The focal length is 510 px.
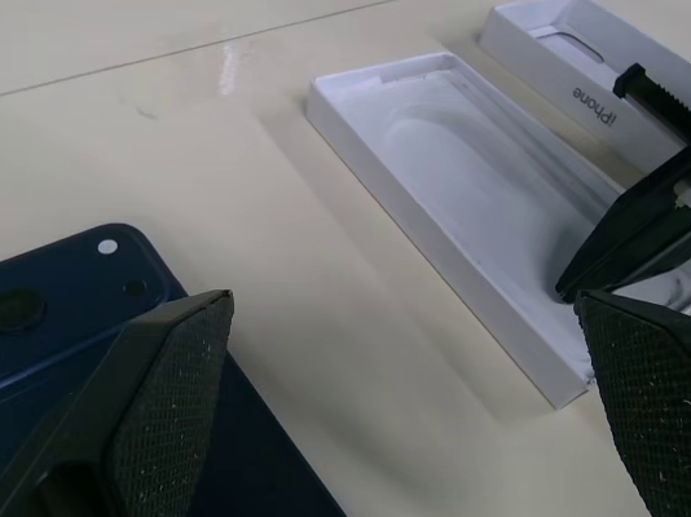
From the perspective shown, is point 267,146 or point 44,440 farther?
point 267,146

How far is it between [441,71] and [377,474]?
0.741 feet

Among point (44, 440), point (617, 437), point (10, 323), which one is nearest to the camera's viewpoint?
point (44, 440)

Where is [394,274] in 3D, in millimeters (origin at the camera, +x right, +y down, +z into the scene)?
(19, 6, 204)

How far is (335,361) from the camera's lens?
0.573 feet

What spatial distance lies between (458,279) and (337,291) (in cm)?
4.8

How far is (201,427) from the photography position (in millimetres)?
86

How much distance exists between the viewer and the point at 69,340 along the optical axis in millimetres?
150

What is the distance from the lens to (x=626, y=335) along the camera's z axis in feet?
0.273

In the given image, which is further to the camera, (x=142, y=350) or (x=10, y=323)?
(x=10, y=323)

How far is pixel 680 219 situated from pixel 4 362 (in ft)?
0.711

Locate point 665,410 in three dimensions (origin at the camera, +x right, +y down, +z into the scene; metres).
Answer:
(0.047, 0.022, 0.072)

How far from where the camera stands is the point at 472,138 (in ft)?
0.861

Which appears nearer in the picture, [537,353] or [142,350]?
[142,350]

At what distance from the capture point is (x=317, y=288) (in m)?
0.192

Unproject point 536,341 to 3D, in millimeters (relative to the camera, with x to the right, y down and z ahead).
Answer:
(66, 29, 175)

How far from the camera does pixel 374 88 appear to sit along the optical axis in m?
0.269

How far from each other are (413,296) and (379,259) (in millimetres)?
21

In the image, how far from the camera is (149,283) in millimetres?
164

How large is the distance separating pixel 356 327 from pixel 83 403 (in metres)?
0.128

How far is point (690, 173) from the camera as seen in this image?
171 millimetres

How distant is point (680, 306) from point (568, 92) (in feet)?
0.477

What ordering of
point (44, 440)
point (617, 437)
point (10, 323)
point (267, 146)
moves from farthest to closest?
point (267, 146) → point (10, 323) → point (617, 437) → point (44, 440)
